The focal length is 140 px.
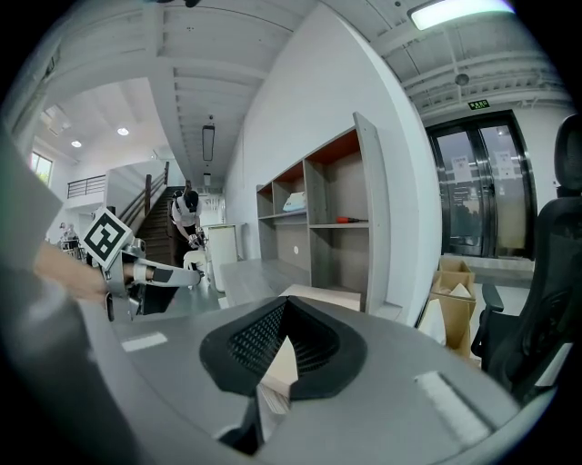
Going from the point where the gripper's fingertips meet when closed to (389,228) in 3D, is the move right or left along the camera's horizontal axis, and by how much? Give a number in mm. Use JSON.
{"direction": "right", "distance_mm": 313}

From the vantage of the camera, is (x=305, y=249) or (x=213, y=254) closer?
(x=305, y=249)

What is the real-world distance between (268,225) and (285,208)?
0.468m

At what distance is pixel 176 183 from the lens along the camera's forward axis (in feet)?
15.405

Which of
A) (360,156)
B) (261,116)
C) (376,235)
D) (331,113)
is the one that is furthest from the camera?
(261,116)

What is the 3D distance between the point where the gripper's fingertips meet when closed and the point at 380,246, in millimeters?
341

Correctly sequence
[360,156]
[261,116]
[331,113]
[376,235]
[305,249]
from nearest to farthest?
[376,235] → [360,156] → [331,113] → [305,249] → [261,116]

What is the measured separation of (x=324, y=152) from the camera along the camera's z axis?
1.499 feet

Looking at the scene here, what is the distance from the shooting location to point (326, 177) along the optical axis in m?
0.577

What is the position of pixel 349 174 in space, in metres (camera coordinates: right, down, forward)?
(0.233, -0.212, 0.495)

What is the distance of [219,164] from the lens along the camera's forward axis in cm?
342.4

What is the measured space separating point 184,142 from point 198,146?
35.6 centimetres

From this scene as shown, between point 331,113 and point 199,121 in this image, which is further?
point 199,121

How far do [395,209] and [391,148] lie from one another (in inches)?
7.66

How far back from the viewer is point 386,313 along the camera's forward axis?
32.7cm

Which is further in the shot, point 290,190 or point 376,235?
point 290,190

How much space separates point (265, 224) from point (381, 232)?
863 millimetres

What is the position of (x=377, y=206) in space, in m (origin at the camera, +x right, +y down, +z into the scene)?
(0.231, -0.058, 0.324)

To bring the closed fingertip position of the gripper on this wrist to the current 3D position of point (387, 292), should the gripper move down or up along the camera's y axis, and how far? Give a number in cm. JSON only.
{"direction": "down", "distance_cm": 16.5}

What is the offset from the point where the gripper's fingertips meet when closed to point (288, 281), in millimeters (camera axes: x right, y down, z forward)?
(0, 208, 551)

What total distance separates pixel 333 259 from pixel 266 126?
1288 millimetres

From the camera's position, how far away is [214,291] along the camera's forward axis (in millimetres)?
1366

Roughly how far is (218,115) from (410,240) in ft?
9.305

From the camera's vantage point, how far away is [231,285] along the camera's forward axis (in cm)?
62.5

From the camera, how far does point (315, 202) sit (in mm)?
539

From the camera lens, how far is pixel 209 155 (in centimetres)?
238.0

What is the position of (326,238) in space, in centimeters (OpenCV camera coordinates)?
(15.8, 4.2, 57.8)
